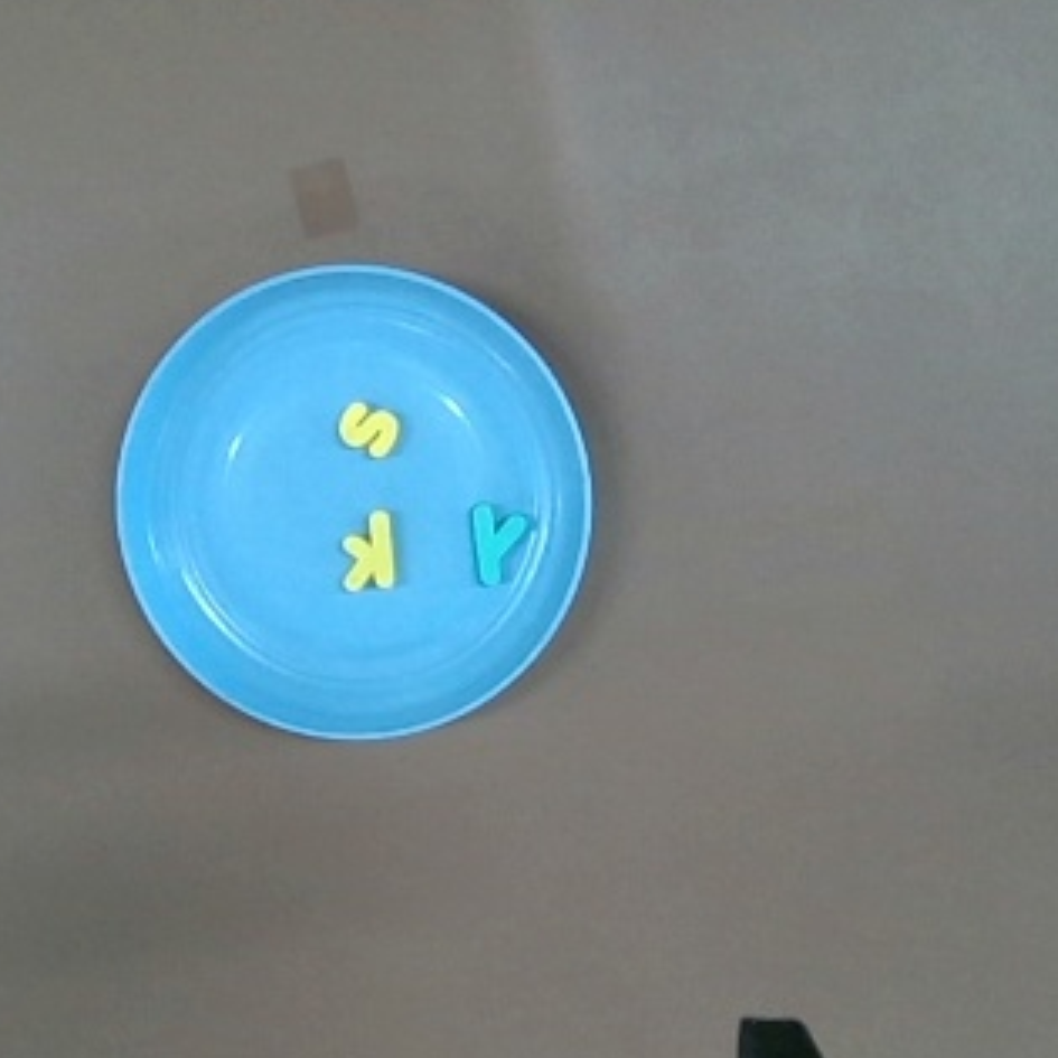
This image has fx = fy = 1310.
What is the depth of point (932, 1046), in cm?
58.3
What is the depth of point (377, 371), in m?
0.552
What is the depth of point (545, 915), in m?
0.582
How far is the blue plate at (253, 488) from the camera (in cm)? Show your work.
Real size ≈ 19.8 cm
Opposite edges: (354, 267), (354, 737)
Apparent size = 737 - 267 = 470 px
Depth = focal length × real size / apparent size = 1310 × 19.8 / 470 = 55.2 cm
